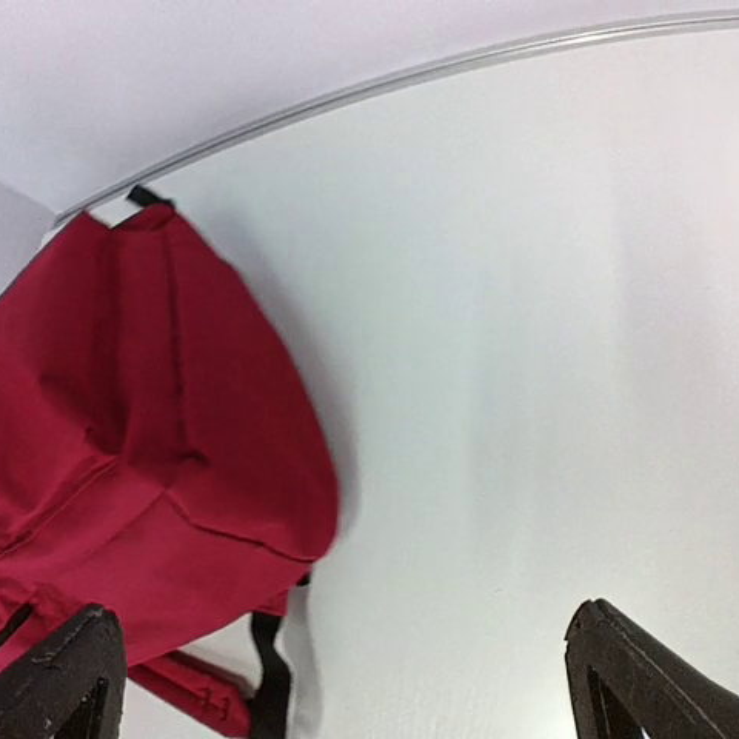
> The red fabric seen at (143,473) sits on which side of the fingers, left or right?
Hmm, left.
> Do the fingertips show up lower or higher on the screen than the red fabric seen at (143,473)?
In the picture, the fingertips appear lower than the red fabric seen at (143,473).
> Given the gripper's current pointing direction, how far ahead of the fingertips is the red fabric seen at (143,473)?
About 134 mm.
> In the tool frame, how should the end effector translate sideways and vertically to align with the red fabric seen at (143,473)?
It's 103 mm left and 66 mm down in the gripper's frame.
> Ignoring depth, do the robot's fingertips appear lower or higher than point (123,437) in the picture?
In the picture, the robot's fingertips appear lower than point (123,437).
